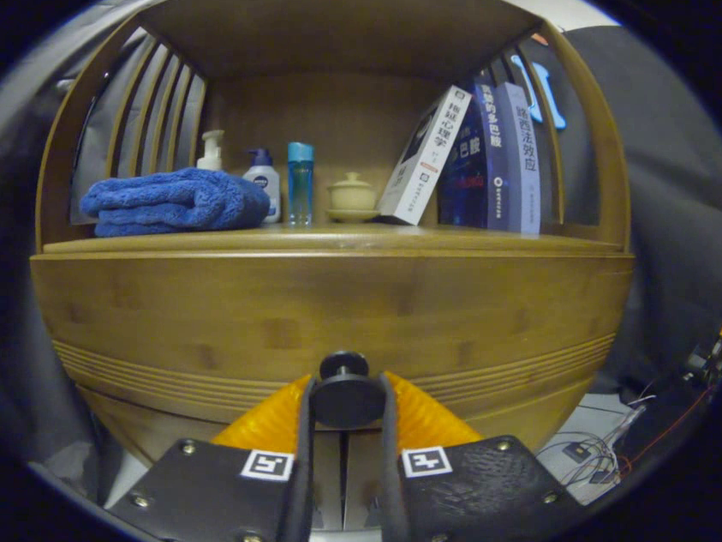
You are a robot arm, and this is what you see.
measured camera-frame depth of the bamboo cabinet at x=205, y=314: 14.0 cm
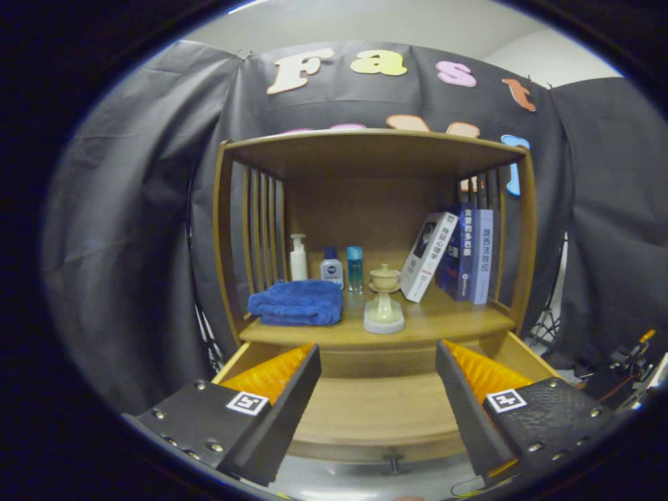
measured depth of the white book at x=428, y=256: 48.9 cm
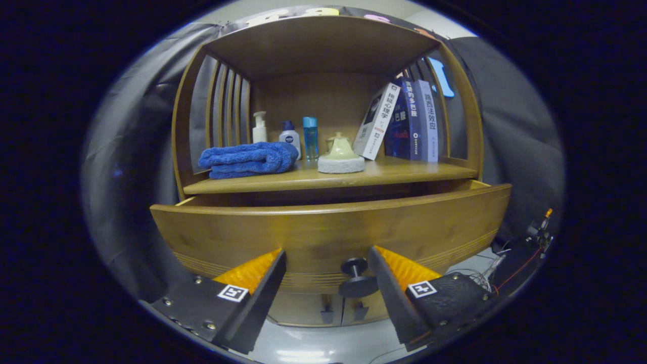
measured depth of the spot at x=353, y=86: 47.7 cm
